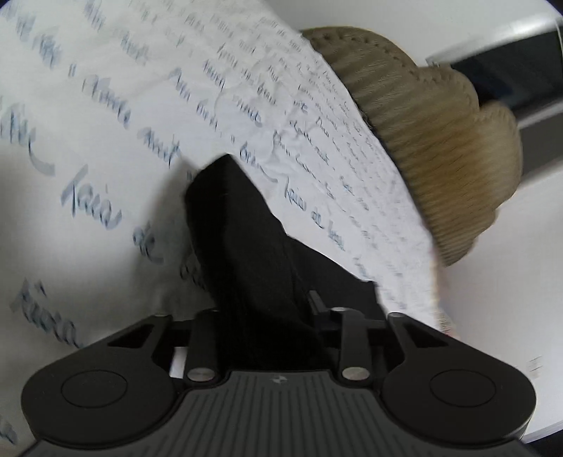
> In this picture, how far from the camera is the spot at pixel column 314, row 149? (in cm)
36.1
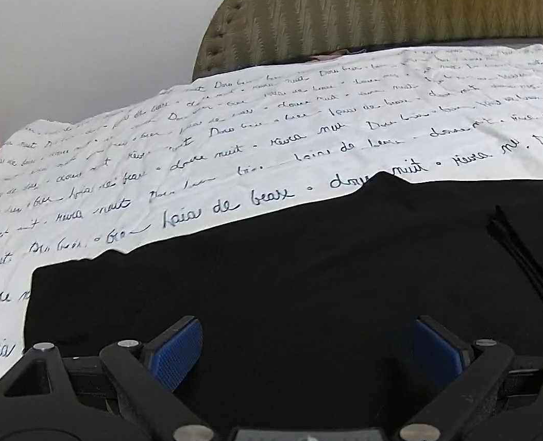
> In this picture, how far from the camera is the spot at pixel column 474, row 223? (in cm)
24.2
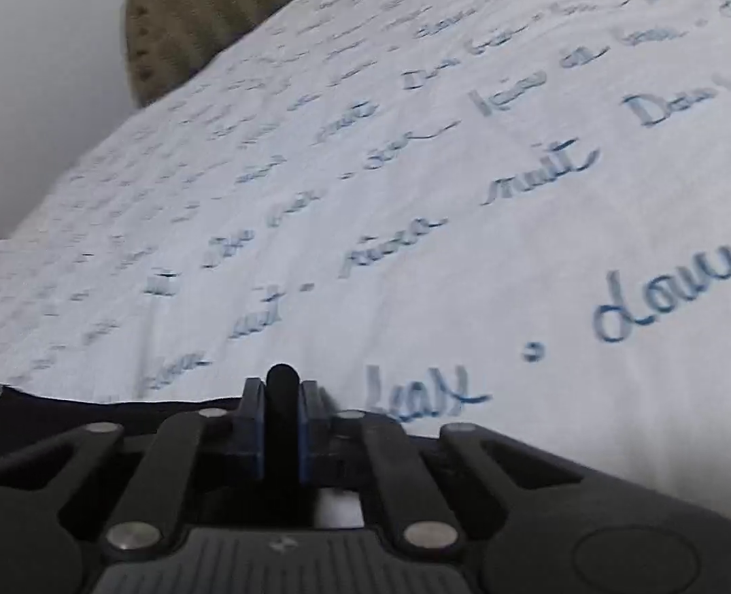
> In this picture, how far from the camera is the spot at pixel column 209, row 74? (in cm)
61.2
